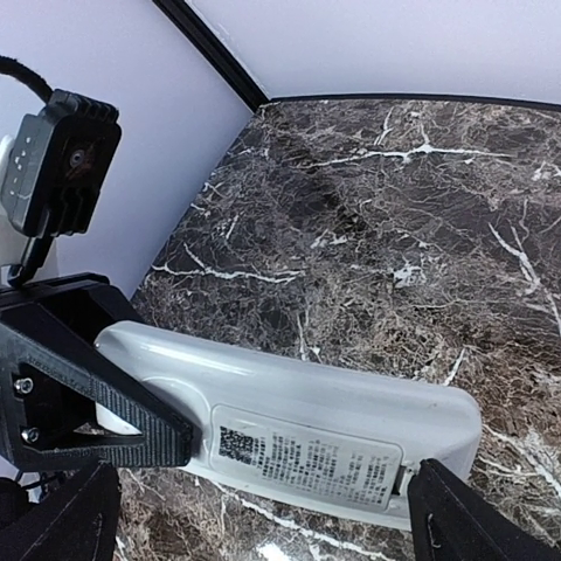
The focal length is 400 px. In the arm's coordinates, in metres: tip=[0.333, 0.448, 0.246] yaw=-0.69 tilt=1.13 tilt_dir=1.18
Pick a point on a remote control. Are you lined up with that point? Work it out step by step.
Remote control: at (311, 392)
Going straight down, the gripper lands at: (299, 488)
Gap right in the image ≈ 0.012 m
Gap up in the image ≈ 0.025 m
Image right, in the arm's axes = (cos(yaw), sin(yaw)) = (cos(-0.69), sin(-0.69)) = (0.771, -0.637)
Image up, in the arm's axes = (-sin(yaw), cos(yaw)) = (0.637, 0.771)
Move = gap right · image right + gap up · image up = 0.012 · (0.771, -0.637) + 0.025 · (0.637, 0.771) = (0.025, 0.012) m
New position = tip + move = (0.333, 0.448) + (0.025, 0.012) = (0.358, 0.460) m
Distance to move = √(0.025² + 0.012²) = 0.028 m
Lined up (within 0.02 m)? 0.028 ≥ 0.02, so no
